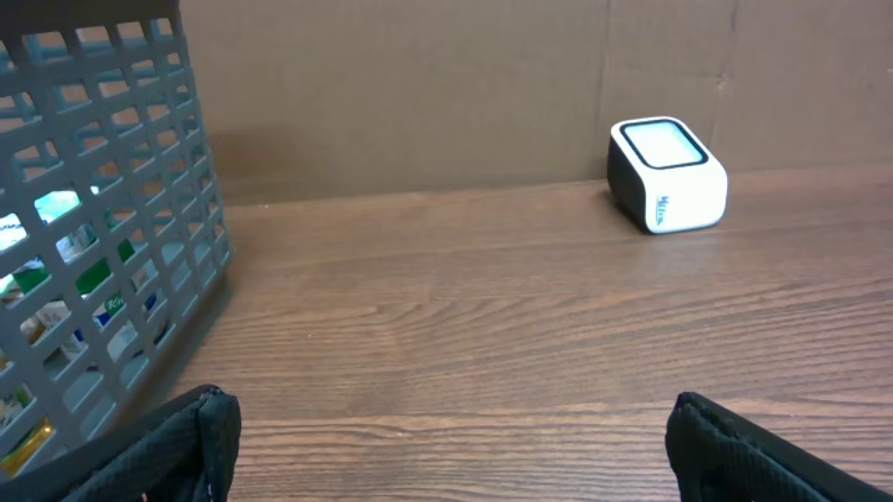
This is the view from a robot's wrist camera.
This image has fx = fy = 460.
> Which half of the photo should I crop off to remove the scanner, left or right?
Right
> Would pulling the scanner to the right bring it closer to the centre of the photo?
No
